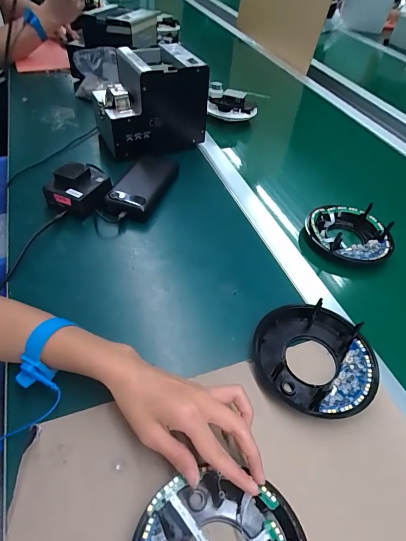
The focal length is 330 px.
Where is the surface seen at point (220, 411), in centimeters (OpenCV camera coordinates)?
(1.4, 11.9, 28.2)

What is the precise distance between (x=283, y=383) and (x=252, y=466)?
0.318 ft

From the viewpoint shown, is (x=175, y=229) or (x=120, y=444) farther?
(x=175, y=229)

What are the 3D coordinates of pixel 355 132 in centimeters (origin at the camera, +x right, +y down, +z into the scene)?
(40.3, -36.6, 88.5)

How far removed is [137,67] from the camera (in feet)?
1.70

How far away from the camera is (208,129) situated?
737 mm

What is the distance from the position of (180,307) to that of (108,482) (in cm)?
19.7

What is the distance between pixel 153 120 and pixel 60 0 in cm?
49.9

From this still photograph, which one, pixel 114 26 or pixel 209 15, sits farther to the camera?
pixel 209 15

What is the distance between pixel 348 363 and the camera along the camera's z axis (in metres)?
0.35

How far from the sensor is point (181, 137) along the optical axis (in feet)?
2.08

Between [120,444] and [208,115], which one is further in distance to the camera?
[208,115]

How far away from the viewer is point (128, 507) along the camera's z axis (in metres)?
0.27

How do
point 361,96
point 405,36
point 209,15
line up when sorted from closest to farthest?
point 361,96, point 405,36, point 209,15

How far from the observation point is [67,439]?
0.984 ft

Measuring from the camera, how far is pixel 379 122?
856mm

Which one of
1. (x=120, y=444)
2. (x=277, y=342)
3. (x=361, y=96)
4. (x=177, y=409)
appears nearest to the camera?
(x=177, y=409)

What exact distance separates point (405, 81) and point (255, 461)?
1681mm

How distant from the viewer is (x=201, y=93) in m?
0.60

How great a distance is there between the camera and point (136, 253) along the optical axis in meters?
0.47

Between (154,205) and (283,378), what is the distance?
0.32 meters

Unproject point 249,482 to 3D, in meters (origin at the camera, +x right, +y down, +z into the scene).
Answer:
(0.037, 0.165, 0.261)

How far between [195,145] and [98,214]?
0.27m
